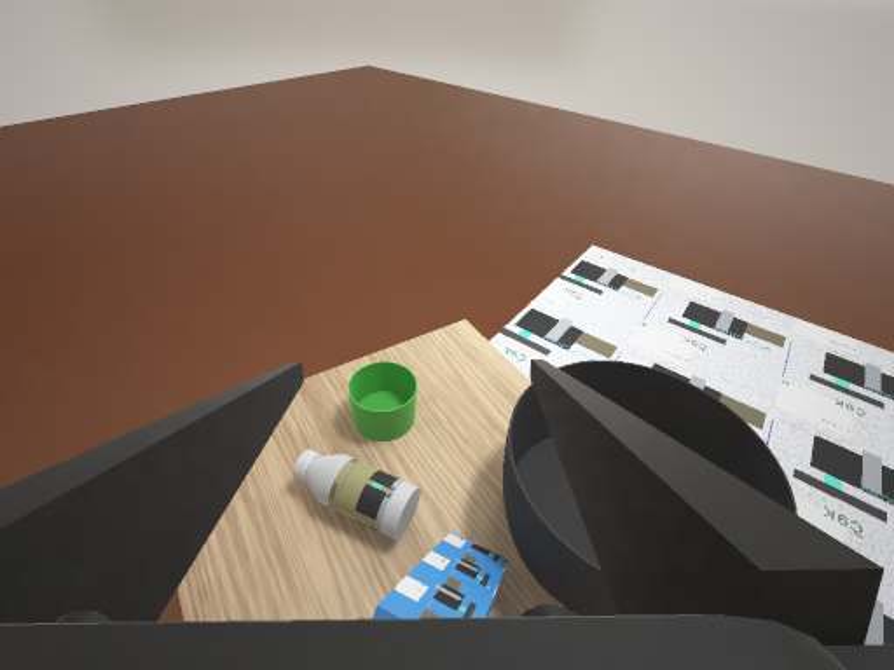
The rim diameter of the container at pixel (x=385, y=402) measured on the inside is 0.073 m.
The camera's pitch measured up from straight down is 50°.
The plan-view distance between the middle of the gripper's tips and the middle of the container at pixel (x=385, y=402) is 0.245 m.
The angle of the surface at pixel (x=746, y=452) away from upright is 2°.
